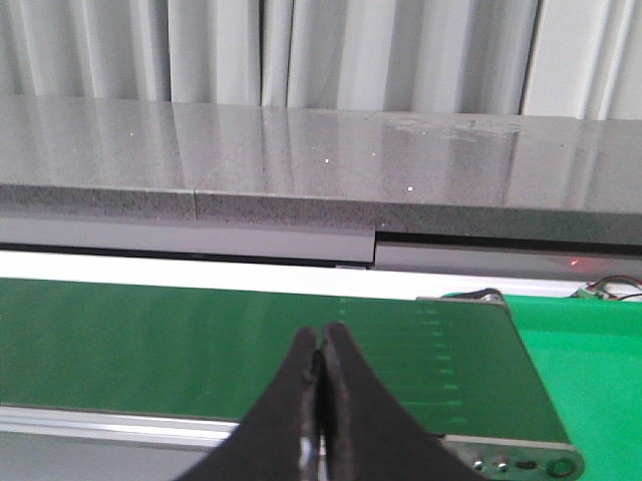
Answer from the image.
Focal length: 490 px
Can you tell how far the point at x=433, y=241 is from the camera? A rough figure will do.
62 cm.
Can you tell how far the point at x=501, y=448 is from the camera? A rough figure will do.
29 cm.
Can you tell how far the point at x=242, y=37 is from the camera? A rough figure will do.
107 cm.
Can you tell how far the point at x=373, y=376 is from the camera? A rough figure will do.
9 cm.
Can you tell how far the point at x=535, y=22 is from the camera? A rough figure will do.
104 cm.
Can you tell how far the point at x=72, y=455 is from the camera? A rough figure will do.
36 cm.
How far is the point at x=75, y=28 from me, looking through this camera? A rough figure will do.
112 cm.
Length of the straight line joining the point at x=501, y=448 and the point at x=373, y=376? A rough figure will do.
24 cm.
